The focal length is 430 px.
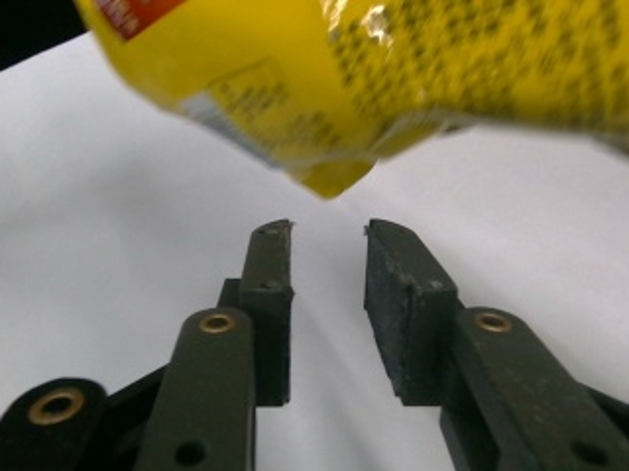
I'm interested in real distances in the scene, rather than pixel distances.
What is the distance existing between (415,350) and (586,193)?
135 millimetres

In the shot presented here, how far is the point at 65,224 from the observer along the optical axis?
21.3 cm

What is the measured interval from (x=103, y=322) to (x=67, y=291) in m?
0.029

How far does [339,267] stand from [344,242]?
0.013 metres

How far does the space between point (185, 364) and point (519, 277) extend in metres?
0.132

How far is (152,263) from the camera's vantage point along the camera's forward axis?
0.187 m

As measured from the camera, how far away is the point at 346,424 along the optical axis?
0.134 metres

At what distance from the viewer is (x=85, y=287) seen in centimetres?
18.6

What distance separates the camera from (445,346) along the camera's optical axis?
77 millimetres

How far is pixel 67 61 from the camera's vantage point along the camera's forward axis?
1.044ft

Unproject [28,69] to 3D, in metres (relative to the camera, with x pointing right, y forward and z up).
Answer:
(-0.224, 0.323, 0.130)

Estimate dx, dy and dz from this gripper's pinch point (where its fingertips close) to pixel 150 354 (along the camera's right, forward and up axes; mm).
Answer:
(-67, 48, -39)

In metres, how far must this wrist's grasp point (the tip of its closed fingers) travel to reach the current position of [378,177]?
0.093

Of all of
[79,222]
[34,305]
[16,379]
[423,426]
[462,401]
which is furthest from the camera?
[79,222]

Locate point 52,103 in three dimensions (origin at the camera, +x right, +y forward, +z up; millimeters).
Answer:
(-182, 287, 92)

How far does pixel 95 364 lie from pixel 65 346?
1.8 centimetres

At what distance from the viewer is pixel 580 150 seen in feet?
0.611

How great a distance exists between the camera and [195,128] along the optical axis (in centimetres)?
24.2

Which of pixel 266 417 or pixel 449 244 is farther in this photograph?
pixel 449 244

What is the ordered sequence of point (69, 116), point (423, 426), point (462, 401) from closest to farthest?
point (462, 401) < point (423, 426) < point (69, 116)

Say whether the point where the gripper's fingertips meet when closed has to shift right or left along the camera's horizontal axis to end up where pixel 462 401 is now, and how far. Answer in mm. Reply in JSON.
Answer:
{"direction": "right", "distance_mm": 21}

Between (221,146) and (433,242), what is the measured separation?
12.4cm

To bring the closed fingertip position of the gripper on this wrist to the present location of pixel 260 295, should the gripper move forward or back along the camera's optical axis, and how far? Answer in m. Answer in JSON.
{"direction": "back", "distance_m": 0.038}

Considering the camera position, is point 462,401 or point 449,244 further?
point 449,244

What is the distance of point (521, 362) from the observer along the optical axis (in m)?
0.062

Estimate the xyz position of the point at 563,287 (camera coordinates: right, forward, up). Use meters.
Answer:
(0.085, 0.150, -0.018)

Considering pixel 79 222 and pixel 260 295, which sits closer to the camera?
pixel 260 295
